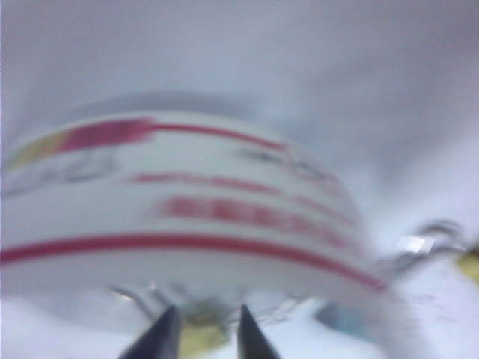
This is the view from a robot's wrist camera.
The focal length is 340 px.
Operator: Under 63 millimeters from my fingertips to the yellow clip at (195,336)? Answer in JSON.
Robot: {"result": true}
